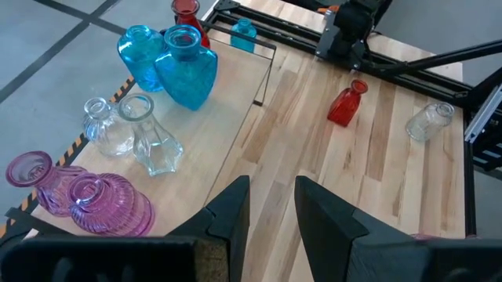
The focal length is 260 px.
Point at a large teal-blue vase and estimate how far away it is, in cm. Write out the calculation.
Position in the image: (187, 63)
Edge pixels: (159, 56), (215, 76)
Span in the image = √((215 − 159)² + (76 − 56)²) = 59 px
Physical span ≈ 8.0 cm
Depth = focal length × physical span ÷ span in the image = 260 × 8.0 ÷ 59 = 35.3 cm
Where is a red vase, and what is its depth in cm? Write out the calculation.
Position in the image: (343, 106)
Edge pixels: (336, 122), (358, 80)
Span in the image = √((358 − 336)² + (122 − 80)²) = 47 px
Physical span ≈ 11.2 cm
Depth = focal length × physical span ÷ span in the image = 260 × 11.2 ÷ 47 = 62.0 cm
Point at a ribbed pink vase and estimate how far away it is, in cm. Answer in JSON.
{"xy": [112, 210], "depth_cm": 24.3}
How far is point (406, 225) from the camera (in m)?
0.51
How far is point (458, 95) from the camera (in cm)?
67.5
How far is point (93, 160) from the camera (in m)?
0.36
